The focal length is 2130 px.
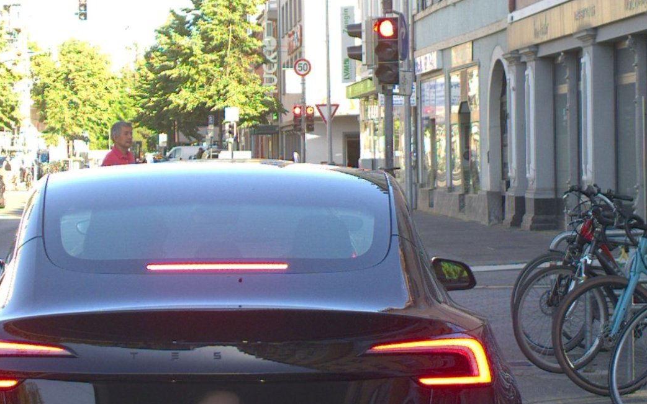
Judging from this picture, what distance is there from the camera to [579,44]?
35.2 m

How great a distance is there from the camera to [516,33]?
41785 mm

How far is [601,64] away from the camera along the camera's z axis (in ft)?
108

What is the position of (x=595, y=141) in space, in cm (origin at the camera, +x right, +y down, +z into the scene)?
(447, -100, 3535)

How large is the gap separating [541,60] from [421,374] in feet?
111

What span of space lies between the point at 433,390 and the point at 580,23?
97.0ft

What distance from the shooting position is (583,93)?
3750 centimetres

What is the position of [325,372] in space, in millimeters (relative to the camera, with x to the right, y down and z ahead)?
(6, 450, 5673)

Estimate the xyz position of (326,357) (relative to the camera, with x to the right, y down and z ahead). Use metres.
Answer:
(0.01, 0.41, 5.74)

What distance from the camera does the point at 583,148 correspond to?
37464mm

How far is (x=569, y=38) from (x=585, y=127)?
2312 mm

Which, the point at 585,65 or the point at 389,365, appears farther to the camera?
the point at 585,65

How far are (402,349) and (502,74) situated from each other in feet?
126

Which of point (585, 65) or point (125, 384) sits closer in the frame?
point (125, 384)

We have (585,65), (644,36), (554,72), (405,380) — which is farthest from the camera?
(554,72)

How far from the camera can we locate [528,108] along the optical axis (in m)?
39.4

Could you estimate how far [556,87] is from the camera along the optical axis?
37506 millimetres

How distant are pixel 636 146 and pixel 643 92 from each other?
32.3 inches

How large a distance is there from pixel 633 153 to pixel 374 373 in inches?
1073

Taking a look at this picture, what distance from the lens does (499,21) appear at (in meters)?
44.1

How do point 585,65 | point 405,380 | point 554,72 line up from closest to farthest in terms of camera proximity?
1. point 405,380
2. point 585,65
3. point 554,72

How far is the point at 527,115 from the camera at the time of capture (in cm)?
3945

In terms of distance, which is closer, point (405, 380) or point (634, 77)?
point (405, 380)
